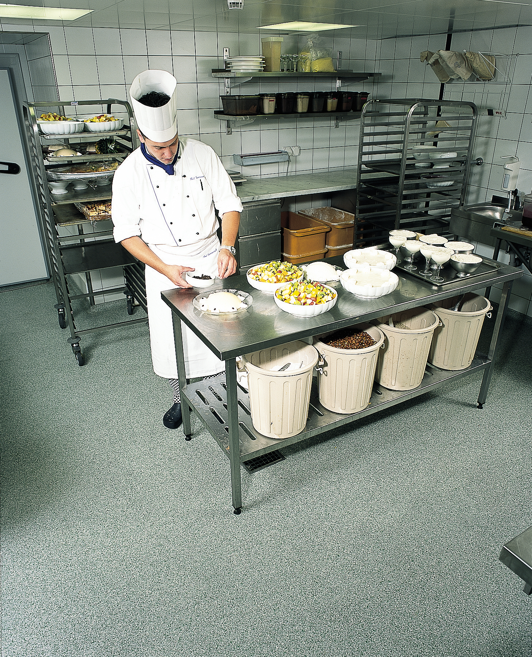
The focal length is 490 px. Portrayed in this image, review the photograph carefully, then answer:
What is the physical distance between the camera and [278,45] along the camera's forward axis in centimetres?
423

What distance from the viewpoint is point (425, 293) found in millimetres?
2426

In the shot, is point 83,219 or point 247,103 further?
point 247,103

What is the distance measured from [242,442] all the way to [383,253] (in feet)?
4.25

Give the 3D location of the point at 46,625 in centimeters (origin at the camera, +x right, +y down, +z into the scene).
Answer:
(-83, 113, 186)

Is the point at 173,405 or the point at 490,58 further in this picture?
the point at 490,58

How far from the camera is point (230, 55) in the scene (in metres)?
4.40

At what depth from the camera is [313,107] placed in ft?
15.1

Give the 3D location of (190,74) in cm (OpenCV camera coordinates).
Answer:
(-66, -221, 425)

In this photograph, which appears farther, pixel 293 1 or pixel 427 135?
pixel 427 135

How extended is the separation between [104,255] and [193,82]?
177 centimetres

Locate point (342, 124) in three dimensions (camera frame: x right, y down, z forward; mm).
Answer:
(817, -2180, 5234)

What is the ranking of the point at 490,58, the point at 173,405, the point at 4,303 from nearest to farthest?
the point at 173,405 < the point at 490,58 < the point at 4,303

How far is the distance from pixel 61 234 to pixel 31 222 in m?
0.42

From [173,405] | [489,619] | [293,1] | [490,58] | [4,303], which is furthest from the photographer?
[4,303]

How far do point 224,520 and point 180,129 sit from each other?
3.43 meters

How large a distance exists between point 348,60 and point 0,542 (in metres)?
5.11

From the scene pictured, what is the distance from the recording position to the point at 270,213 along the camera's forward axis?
4.36 metres

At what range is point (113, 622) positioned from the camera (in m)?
1.86

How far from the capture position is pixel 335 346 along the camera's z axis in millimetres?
2426

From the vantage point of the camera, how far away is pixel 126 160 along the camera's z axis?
2.50 metres

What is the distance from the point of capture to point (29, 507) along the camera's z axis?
94.7 inches

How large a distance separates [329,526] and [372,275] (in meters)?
1.23
